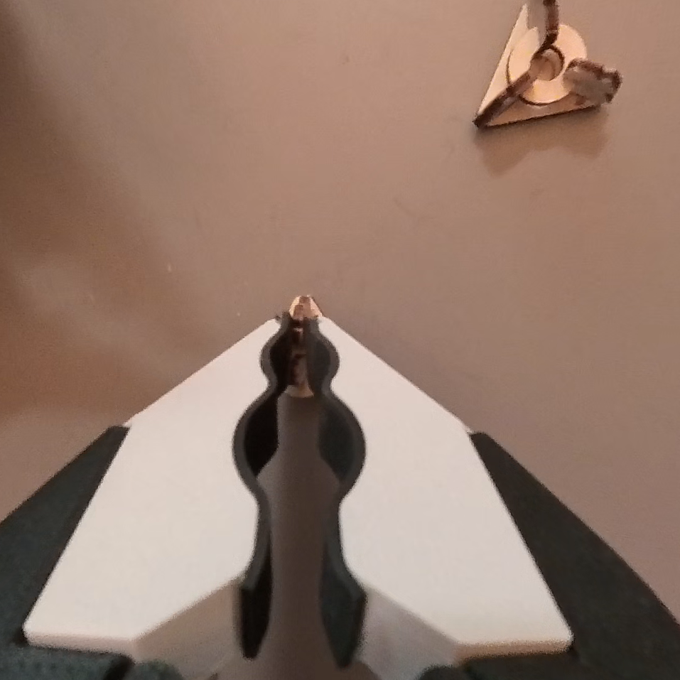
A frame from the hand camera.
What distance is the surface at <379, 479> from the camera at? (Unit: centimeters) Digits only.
8.5
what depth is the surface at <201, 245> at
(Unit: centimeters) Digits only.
16.7
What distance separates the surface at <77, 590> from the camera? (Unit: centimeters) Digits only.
6.5
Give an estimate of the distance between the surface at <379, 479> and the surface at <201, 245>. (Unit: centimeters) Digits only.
10.6
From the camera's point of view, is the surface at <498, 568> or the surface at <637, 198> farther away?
surface at <637, 198>
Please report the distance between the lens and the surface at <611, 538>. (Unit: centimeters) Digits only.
17.2
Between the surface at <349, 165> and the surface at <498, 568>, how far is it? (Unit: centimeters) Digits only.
11.7
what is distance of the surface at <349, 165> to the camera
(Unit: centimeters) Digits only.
16.0
